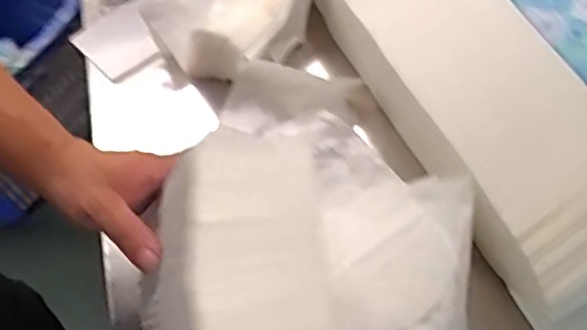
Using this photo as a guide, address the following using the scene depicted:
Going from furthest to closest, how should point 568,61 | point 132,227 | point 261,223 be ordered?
point 568,61 > point 132,227 > point 261,223

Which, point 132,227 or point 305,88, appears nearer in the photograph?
point 132,227

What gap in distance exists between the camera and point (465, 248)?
0.534 meters

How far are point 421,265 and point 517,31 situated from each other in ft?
0.869

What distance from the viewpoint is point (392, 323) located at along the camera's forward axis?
1.822ft

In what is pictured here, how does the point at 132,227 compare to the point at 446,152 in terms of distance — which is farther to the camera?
the point at 446,152

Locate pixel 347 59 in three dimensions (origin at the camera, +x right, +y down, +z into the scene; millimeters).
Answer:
(65, -121, 733)

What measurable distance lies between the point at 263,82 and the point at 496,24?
25.0cm

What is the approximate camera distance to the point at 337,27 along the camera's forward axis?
70.7cm

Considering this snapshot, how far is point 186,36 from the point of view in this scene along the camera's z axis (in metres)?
0.680

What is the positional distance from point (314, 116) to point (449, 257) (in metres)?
0.212

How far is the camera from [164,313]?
0.432 metres

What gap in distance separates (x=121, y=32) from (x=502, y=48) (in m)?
0.418

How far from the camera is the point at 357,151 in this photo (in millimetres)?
641

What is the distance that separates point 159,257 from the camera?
17.50 inches

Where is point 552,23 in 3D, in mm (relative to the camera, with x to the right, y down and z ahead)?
(260, -142, 610)

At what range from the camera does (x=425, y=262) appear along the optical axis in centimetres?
56.0

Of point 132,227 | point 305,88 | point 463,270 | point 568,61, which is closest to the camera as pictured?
point 132,227

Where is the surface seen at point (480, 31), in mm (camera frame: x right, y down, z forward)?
(194, -137, 639)

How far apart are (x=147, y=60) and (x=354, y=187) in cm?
27.6

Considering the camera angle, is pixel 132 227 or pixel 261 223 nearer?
pixel 261 223

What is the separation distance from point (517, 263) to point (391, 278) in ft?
0.396

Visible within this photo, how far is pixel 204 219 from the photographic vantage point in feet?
1.268
